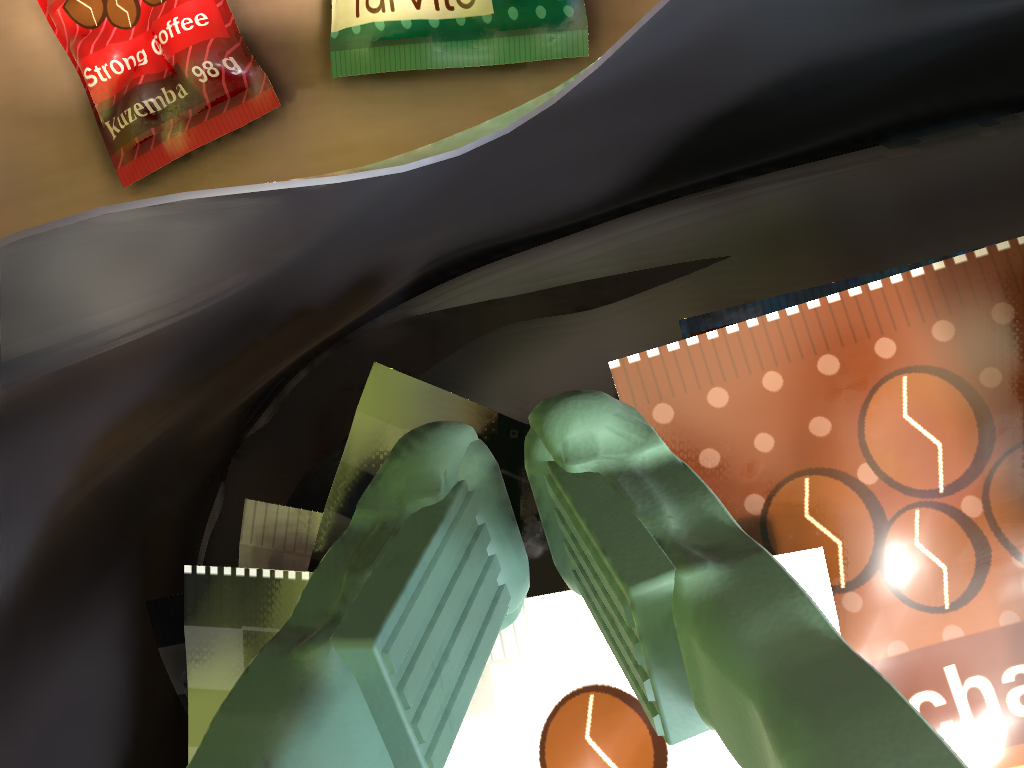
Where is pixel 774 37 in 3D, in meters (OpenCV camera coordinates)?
(0.039, -0.052, 0.143)

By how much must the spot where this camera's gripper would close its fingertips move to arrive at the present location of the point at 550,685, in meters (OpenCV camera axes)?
(0.003, 0.028, 0.001)

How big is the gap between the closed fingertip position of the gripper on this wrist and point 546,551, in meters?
0.02

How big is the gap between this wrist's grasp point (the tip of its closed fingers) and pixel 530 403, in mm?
128

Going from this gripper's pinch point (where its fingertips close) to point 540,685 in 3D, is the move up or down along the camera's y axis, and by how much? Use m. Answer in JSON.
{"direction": "down", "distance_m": 0.028}

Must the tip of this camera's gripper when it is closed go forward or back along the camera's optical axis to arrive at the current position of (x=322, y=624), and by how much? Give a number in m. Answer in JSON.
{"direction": "back", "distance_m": 0.031}

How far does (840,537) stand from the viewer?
0.14 metres

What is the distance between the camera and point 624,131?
184 millimetres

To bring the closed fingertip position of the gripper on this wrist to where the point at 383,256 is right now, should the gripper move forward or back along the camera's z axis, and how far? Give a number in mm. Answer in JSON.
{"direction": "forward", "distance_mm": 59}

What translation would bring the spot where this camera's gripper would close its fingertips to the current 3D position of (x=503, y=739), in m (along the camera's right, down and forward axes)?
(-0.003, 0.036, 0.001)

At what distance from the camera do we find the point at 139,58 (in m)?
0.37

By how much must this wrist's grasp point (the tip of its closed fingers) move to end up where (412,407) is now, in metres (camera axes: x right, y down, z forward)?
(-0.018, -0.012, 0.017)

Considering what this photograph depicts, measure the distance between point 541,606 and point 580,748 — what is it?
20 millimetres

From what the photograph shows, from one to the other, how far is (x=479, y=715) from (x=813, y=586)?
51 millimetres

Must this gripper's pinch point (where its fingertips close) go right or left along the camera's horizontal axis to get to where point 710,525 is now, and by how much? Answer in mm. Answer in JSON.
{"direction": "right", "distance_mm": 19}

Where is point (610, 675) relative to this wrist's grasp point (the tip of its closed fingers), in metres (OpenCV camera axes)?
(0.012, 0.026, 0.000)

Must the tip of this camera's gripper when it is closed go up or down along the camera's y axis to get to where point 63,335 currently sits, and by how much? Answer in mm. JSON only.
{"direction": "up", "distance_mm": 20}

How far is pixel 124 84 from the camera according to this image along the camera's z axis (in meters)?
0.37

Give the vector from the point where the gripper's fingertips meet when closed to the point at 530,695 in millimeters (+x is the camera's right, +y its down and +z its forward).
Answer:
(0, 29, 1)

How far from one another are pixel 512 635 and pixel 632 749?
0.076 ft
